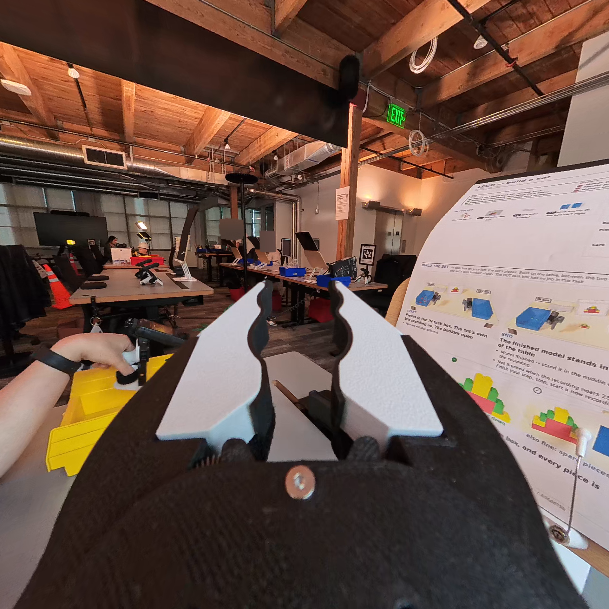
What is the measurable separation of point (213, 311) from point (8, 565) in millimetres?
4152

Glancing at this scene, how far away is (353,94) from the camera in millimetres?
3015

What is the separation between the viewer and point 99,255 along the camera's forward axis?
473.8cm

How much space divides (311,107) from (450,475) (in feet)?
12.289

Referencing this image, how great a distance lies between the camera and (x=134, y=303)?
153.6 centimetres

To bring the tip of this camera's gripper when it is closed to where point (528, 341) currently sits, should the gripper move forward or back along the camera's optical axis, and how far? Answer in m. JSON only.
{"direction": "forward", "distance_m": 0.131}

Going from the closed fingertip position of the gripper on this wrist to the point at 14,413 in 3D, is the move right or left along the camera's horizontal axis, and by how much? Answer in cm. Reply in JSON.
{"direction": "left", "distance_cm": 44.6}

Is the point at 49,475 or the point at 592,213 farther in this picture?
the point at 49,475

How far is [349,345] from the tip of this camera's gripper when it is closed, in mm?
71

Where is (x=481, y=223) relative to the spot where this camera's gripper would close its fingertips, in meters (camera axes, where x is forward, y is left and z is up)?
(0.221, -0.260, 0.106)

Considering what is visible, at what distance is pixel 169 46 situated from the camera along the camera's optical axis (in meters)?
2.163

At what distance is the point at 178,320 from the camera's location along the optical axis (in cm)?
360.7

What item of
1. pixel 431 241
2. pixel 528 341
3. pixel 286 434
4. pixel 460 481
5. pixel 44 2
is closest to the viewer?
pixel 460 481

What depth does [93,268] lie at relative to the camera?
2.793m

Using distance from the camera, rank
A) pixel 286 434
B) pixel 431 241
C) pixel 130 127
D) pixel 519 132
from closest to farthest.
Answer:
pixel 431 241 < pixel 286 434 < pixel 130 127 < pixel 519 132

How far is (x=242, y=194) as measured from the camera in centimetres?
325.4

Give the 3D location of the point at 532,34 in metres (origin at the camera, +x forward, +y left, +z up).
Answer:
(2.801, -2.501, 2.960)

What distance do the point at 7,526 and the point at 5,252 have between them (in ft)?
10.345

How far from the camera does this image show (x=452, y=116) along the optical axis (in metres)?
4.452

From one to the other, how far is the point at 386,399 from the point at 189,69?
323.0cm

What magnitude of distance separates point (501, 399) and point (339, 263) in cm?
220.7

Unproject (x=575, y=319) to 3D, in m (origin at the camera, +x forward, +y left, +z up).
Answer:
(0.259, -0.274, -0.016)

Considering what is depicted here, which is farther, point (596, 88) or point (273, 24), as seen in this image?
point (596, 88)

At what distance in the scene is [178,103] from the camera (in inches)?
174.77

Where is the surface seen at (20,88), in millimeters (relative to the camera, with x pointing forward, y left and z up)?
(3326, 3693, 2805)

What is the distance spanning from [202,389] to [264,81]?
3.483 metres
